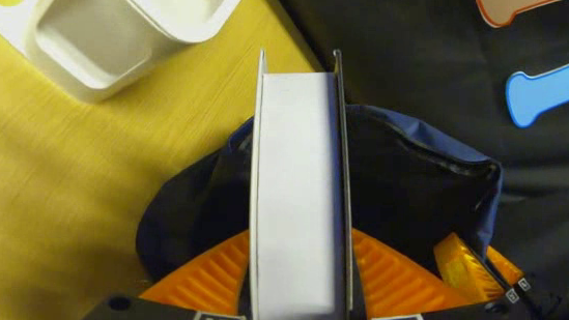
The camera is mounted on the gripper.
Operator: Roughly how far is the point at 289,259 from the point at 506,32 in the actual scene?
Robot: About 53.4 centimetres.
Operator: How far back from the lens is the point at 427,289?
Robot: About 9.7 centimetres.
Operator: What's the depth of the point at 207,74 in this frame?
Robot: About 36.3 centimetres.
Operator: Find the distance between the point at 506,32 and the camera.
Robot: About 41.3 centimetres.
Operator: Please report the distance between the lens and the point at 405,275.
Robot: About 10.6 centimetres.
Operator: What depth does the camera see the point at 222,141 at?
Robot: About 36.1 centimetres.
